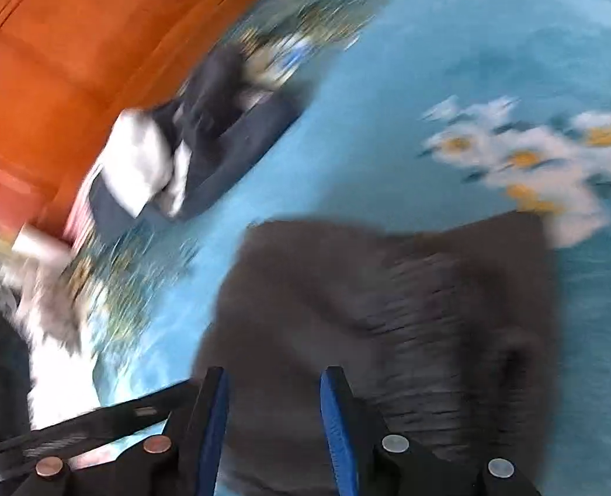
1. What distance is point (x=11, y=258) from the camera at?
711 millimeters.
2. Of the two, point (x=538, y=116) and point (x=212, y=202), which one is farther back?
Point (x=212, y=202).
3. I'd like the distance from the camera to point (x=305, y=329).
210 millimeters.
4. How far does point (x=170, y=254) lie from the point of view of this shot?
486 millimeters.
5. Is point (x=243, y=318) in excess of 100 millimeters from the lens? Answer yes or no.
Yes.
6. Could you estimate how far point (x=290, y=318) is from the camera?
218 millimeters.
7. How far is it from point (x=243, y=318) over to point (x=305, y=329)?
47 millimeters.
